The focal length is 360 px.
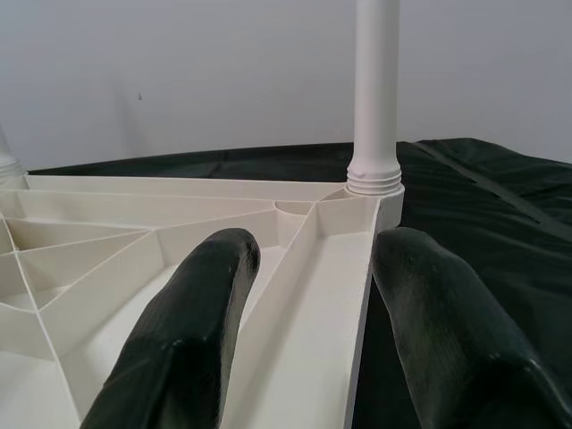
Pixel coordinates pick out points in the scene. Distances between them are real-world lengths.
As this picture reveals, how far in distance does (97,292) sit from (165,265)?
2.85 inches

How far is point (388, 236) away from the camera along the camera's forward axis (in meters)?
0.10

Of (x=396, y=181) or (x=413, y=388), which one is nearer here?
(x=413, y=388)

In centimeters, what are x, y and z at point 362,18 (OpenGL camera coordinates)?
(6.1, 14.9, -27.9)

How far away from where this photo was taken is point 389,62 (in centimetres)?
28.4

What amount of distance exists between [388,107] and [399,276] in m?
0.25

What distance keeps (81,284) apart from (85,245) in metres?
0.06

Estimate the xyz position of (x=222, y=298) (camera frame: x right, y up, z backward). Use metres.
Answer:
(-0.011, -0.016, -0.065)

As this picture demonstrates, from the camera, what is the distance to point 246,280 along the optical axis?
0.282 feet

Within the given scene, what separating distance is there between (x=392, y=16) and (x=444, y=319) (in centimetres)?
27.0

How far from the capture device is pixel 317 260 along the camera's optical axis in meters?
0.28

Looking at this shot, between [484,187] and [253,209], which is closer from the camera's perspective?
[253,209]

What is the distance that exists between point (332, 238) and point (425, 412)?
24.4 centimetres

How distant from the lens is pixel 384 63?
11.22 inches

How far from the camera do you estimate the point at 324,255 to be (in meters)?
0.29

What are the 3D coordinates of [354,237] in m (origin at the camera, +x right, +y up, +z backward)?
(0.061, -0.024, -0.311)

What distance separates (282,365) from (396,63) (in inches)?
9.61

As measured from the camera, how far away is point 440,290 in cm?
6.7

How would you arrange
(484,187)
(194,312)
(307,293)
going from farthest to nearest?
(484,187) > (307,293) > (194,312)

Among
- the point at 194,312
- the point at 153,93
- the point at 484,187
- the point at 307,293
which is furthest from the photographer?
the point at 153,93

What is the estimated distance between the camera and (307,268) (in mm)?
259

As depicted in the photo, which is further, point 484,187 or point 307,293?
point 484,187

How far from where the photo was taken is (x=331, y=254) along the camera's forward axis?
0.941ft
